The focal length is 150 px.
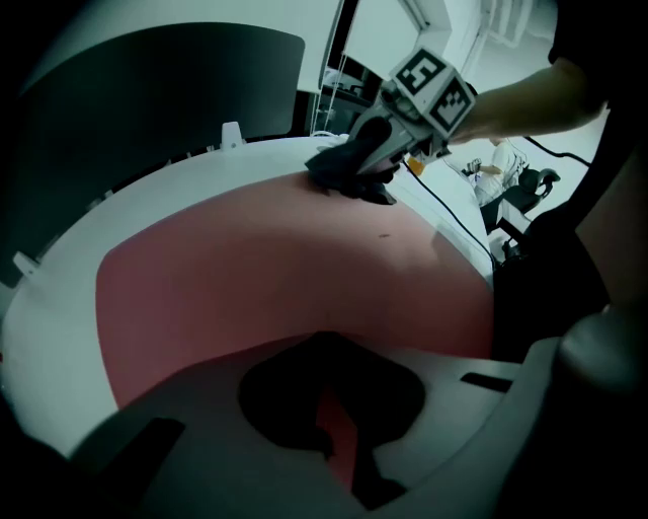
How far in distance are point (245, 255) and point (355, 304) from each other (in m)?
0.106

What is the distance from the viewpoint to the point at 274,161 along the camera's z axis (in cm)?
24.6

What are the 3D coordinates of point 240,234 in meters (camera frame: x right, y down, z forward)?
(-0.083, -0.024, 0.140)

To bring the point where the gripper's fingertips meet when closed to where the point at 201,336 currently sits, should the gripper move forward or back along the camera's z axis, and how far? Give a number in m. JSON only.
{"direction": "back", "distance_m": 0.026}

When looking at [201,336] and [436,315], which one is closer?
[201,336]

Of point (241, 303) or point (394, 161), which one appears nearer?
point (241, 303)

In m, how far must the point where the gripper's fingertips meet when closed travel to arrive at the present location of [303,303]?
0.032

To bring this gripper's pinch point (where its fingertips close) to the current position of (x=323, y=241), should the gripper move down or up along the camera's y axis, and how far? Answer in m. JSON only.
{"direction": "up", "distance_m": 0.071}

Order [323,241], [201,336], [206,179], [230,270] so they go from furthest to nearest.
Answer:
[206,179] > [323,241] > [230,270] > [201,336]

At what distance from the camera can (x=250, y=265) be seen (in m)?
0.124

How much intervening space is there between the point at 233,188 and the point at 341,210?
5.97 inches

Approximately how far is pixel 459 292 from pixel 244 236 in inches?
10.54

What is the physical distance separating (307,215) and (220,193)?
4.81 inches

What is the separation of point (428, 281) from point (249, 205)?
0.231 meters

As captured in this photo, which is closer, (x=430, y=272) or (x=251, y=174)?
(x=430, y=272)

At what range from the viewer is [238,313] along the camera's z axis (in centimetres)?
10.0

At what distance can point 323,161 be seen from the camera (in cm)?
18.5

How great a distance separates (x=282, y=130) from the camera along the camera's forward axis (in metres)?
0.308

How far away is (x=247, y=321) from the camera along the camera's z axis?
0.099m

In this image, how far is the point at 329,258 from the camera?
147mm

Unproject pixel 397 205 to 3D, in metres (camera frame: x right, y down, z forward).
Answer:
(0.129, -0.096, 0.250)

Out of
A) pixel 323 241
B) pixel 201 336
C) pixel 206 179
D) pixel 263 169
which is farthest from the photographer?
pixel 263 169

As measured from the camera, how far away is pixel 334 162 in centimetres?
18.2

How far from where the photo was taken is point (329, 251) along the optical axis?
152 mm

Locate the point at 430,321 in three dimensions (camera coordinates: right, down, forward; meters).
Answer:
(0.107, 0.063, 0.130)

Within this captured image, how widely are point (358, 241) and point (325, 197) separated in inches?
3.40

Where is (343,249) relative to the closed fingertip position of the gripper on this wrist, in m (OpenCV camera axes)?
(0.012, -0.063, 0.047)
